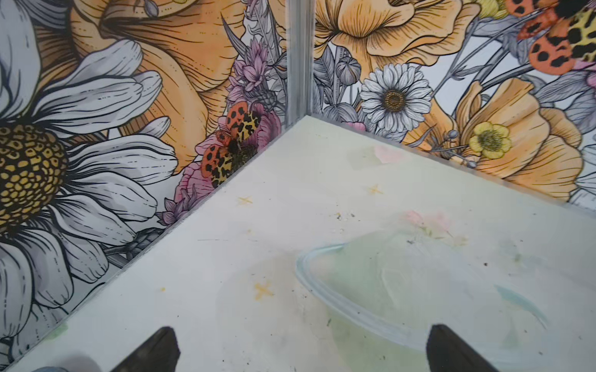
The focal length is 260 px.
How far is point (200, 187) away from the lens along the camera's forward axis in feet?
1.412

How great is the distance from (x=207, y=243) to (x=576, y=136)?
0.524 meters

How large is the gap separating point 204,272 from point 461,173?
16.34 inches

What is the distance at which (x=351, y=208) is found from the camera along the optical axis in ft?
1.221

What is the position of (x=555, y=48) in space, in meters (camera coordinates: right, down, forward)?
(0.325, -0.161, 0.324)

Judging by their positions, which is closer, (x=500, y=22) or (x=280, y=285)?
(x=280, y=285)

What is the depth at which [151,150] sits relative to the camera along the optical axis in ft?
1.103

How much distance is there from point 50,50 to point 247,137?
283mm

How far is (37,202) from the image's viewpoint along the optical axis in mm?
256

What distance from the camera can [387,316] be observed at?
26.8 centimetres

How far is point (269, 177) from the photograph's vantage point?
41.7 cm

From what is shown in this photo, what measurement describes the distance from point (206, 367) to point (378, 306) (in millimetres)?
180

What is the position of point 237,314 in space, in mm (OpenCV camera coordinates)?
(-64, 127, 272)

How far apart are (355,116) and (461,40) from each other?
213 millimetres

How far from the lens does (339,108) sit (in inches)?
21.71

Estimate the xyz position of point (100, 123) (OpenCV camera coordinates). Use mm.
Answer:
(-206, -61, 278)

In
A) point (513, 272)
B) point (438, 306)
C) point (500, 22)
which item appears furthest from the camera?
point (500, 22)

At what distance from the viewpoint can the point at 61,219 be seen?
278 mm

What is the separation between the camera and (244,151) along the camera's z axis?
0.494 metres

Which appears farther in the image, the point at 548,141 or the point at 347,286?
the point at 548,141

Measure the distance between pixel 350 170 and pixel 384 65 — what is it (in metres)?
0.184

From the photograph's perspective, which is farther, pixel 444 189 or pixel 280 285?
pixel 444 189

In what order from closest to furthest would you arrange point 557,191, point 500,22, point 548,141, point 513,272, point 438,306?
point 438,306, point 513,272, point 500,22, point 548,141, point 557,191
